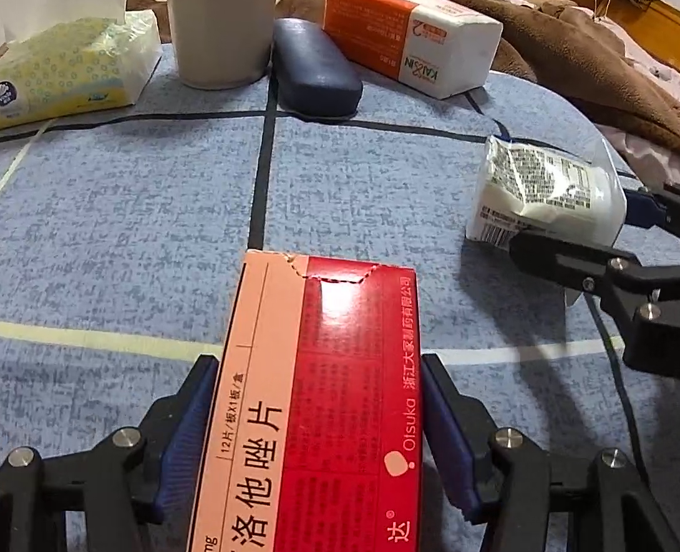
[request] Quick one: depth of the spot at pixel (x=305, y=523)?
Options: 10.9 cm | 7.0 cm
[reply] 7.0 cm
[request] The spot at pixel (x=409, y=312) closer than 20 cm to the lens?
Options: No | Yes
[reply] Yes
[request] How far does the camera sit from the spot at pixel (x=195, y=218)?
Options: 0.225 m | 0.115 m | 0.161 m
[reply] 0.161 m
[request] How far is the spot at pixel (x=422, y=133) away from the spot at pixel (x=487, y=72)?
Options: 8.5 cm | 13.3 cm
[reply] 13.3 cm
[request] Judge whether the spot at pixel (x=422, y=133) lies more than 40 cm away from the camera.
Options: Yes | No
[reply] No
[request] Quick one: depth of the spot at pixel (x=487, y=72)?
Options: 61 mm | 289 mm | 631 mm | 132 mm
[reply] 289 mm
